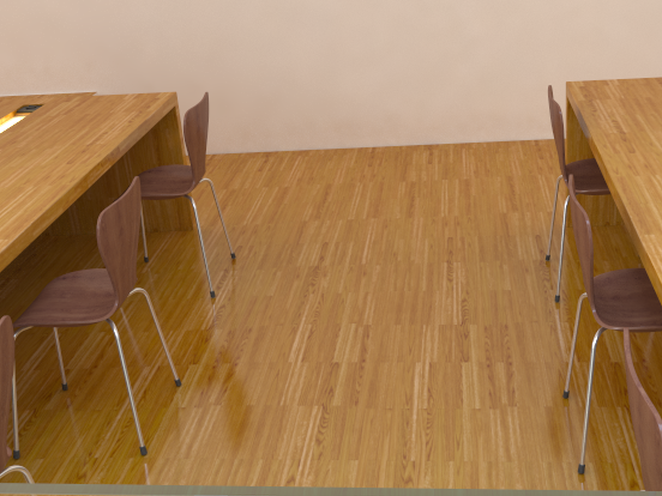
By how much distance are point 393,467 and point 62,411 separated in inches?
42.8

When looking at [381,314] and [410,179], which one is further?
[410,179]

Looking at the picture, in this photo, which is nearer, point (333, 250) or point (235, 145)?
point (333, 250)

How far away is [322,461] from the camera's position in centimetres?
285

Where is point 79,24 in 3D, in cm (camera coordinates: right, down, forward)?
(-132, -118, 585)

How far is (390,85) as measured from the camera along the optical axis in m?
5.78

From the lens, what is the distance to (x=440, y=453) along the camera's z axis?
2833mm

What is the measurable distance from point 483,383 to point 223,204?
88.6 inches

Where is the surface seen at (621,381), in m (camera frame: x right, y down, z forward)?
(0.87, 0.40, 3.12)

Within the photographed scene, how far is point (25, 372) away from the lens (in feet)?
11.7

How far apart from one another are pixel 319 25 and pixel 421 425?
127 inches

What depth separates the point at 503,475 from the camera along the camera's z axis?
2.70 metres

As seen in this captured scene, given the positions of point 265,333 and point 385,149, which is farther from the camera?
point 385,149

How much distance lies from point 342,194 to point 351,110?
0.89m

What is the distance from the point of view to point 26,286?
430 cm

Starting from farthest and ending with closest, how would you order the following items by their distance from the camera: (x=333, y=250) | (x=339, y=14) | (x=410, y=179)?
(x=339, y=14) → (x=410, y=179) → (x=333, y=250)

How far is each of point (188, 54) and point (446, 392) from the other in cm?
325

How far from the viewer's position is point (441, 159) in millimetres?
5553

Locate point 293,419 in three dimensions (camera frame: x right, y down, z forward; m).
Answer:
(-0.11, 0.50, 3.09)

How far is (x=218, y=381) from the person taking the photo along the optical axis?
3.37 m

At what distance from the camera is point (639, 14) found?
5.51 metres

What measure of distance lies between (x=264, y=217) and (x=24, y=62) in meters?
1.92

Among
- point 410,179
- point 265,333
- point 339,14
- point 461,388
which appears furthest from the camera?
point 339,14
